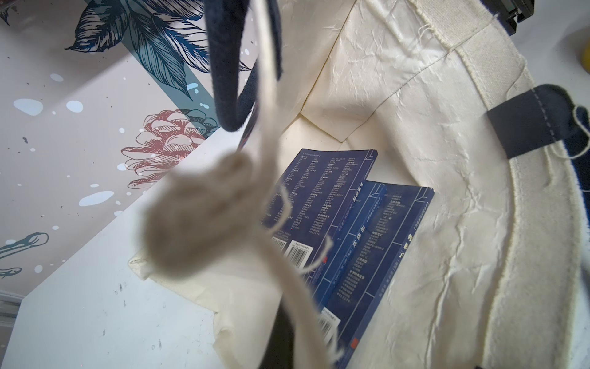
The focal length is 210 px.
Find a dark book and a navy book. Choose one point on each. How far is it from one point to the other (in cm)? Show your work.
Dark book: at (328, 272), depth ≈ 19.5 cm
Navy book: at (363, 283), depth ≈ 17.7 cm
Difference across the image ≈ 2.7 cm
Depth difference = 19.5 - 17.7 = 1.8 cm
Distance = √(difference across the image² + depth difference²) = √(2.7² + 1.8²) = 3.2 cm
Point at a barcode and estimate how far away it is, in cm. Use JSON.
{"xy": [298, 251], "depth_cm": 22.4}
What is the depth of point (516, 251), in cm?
12.9
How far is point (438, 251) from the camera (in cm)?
16.5
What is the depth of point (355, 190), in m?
0.241
